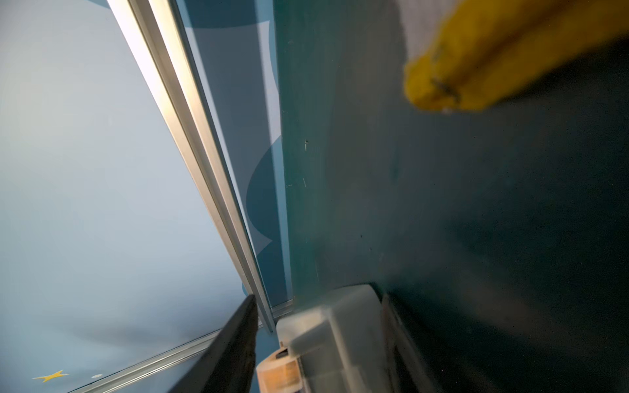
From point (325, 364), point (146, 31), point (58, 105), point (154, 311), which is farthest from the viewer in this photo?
point (154, 311)

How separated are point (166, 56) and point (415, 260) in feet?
0.630

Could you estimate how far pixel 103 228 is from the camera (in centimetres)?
29.7

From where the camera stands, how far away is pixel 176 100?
6.77 inches

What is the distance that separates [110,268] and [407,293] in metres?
0.452

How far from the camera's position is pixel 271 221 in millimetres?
433

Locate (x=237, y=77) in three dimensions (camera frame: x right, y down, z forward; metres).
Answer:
(-0.085, -0.117, 0.247)

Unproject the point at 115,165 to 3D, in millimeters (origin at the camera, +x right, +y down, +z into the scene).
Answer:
(-226, -25, 251)

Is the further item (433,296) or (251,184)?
(251,184)

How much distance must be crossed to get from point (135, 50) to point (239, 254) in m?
0.265

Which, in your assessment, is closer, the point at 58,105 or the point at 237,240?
the point at 58,105

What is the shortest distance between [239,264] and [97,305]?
0.933 ft

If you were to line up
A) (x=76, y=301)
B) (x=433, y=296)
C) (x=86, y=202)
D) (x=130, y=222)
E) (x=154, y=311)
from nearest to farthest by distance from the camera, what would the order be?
(x=433, y=296)
(x=86, y=202)
(x=130, y=222)
(x=76, y=301)
(x=154, y=311)

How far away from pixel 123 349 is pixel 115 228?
1.456 feet

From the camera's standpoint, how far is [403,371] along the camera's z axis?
80mm

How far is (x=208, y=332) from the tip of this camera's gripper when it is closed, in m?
0.749

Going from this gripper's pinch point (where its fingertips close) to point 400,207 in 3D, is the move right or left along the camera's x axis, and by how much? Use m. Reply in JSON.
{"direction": "right", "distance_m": 0.030}

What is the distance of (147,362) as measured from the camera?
0.629 m

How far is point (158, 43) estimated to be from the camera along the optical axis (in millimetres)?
149

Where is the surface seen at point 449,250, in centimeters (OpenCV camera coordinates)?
(3.7, 1.5, 6.0)

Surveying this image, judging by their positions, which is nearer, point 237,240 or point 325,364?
point 325,364

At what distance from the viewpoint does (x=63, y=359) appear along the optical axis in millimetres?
472

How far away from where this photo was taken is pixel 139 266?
0.370 meters

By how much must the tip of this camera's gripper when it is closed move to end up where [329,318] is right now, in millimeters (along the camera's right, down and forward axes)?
(6, 1, -1)

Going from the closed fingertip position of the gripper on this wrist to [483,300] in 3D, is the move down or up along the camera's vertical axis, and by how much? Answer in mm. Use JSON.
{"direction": "up", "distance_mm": 26}

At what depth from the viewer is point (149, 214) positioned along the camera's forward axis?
0.307 m

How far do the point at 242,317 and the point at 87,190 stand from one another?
0.300 meters
